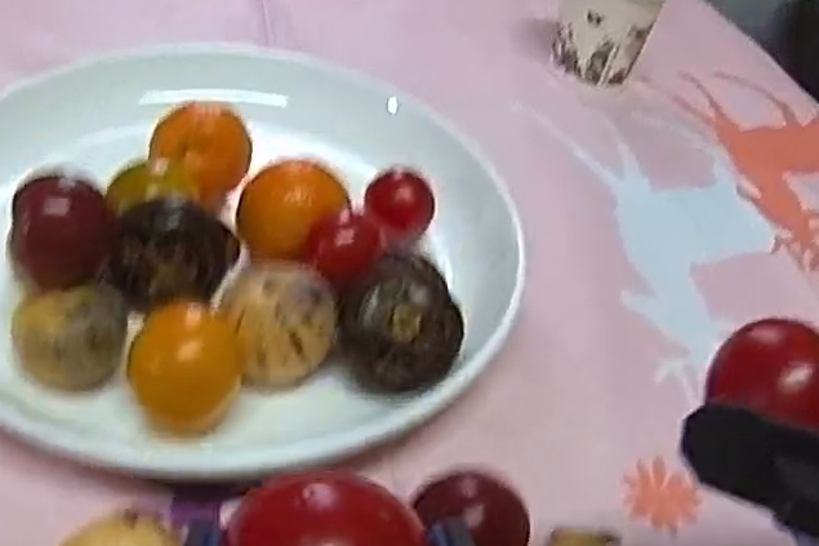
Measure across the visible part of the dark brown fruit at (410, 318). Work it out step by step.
Real size ≈ 4.1 cm
Endpoints: (345, 354), (450, 297)
Size in pixels = √((450 - 345)² + (354 - 297)²) = 119 px
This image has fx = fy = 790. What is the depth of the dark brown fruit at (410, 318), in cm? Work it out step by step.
Distance from the camera = focal length · real size / size in pixels = 790 · 4.1 / 119 = 27.2 cm
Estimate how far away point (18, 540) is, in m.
0.237
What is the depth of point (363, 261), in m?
0.284
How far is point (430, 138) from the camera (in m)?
0.371
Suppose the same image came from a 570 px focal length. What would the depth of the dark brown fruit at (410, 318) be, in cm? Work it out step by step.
Distance from the camera = focal length · real size / size in pixels = 570 · 4.1 / 119 = 19.6 cm
